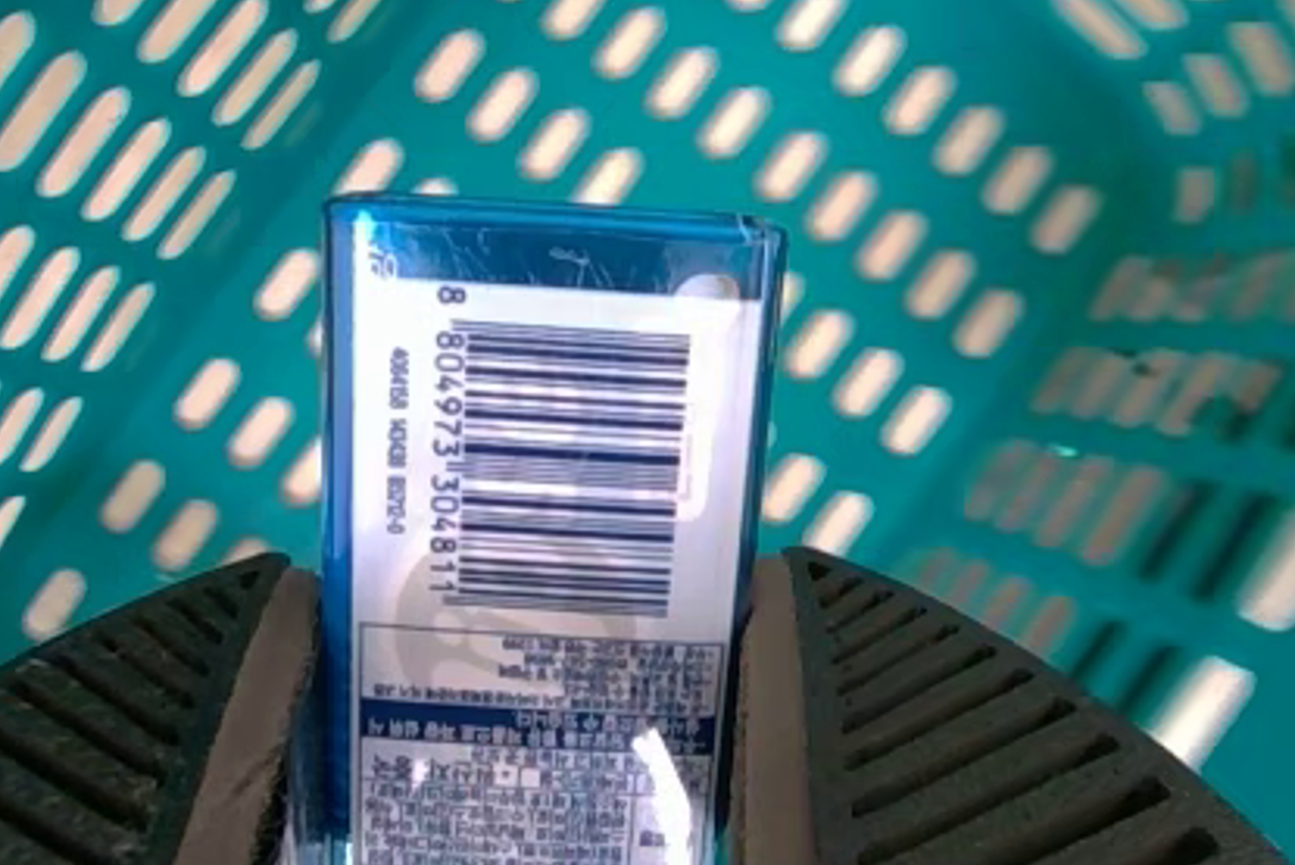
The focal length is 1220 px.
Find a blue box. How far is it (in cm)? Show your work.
Pixel: (553, 235)
Endpoints: (322, 594), (742, 620)
Span in the image = sqrt((742 - 322)^2 + (620 - 594)^2) = 421 px
True span ≈ 4.0 cm
Distance from the camera = focal length * true span / span in the image = 1220 * 4.0 / 421 = 11.6 cm
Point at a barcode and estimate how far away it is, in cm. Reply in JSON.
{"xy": [569, 466], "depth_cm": 11.1}
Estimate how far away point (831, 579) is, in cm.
11.8
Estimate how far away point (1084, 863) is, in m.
0.080
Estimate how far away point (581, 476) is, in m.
0.111
